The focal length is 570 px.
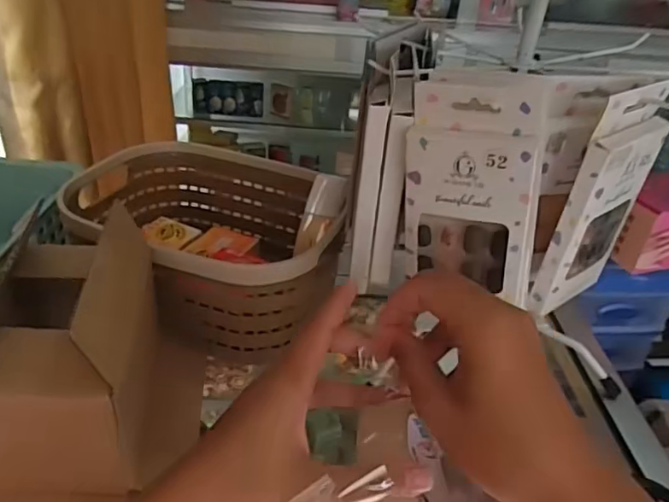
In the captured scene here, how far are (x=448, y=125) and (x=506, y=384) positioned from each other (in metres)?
0.145

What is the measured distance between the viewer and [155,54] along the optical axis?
1435 mm

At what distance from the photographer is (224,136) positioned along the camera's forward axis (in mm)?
1909

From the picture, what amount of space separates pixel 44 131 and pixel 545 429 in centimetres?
107.6

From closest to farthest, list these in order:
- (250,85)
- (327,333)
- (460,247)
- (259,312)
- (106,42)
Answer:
(327,333), (460,247), (259,312), (106,42), (250,85)

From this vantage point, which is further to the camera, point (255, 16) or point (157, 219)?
point (255, 16)

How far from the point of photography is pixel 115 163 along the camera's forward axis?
48.2cm

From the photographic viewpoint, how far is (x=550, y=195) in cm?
35.7

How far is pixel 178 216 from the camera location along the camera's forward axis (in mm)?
545

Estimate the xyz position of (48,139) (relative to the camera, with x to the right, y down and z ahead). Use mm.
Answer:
(-543, -211, 1059)

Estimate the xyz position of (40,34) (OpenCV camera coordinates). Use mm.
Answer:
(-511, -376, 978)

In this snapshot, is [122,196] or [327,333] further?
[122,196]

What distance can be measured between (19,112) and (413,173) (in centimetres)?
95.5

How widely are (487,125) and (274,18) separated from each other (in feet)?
5.259

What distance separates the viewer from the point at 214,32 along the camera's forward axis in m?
1.749

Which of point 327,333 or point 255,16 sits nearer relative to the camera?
point 327,333

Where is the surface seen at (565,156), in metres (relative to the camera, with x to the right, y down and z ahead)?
(0.139, -0.057, 0.350)

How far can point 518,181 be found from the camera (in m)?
0.300

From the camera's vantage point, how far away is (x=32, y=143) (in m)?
1.053

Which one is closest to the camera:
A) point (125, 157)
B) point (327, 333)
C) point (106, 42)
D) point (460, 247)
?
point (327, 333)

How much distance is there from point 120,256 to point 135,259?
21 millimetres

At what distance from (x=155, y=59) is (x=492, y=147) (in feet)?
4.337

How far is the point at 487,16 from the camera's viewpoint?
172.0 cm
